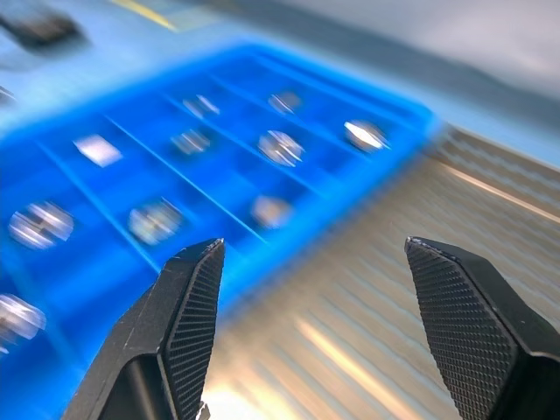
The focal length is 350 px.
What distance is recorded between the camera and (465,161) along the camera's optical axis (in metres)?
0.372

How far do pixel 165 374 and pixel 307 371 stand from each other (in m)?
0.201

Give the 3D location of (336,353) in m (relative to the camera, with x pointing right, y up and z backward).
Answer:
(0.043, -0.102, -0.247)

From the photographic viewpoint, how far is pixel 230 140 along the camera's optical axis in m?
0.341

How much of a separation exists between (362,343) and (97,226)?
0.224m

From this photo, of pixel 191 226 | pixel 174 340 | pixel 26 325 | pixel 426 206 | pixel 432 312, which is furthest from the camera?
pixel 426 206

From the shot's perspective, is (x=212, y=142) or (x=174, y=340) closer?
(x=174, y=340)

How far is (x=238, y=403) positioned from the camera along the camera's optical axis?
0.226m

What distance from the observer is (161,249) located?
0.874 ft

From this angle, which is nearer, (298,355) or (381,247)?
(298,355)

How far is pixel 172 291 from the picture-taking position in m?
0.070

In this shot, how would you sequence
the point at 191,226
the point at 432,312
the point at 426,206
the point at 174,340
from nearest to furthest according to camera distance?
the point at 174,340
the point at 432,312
the point at 191,226
the point at 426,206

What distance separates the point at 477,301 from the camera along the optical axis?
0.227ft

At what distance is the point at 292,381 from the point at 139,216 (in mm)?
174

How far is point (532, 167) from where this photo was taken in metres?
0.357

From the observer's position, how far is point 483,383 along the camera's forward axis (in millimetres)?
67

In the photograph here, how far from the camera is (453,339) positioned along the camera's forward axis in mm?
78

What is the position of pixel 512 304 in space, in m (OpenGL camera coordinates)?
(0.046, -0.018, -0.066)

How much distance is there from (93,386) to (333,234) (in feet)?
0.888

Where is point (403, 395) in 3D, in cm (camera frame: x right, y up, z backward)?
(8.4, -12.1, -22.5)

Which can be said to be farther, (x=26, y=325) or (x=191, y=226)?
(x=191, y=226)

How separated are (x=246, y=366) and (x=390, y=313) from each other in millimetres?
116

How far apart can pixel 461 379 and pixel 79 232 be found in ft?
0.917
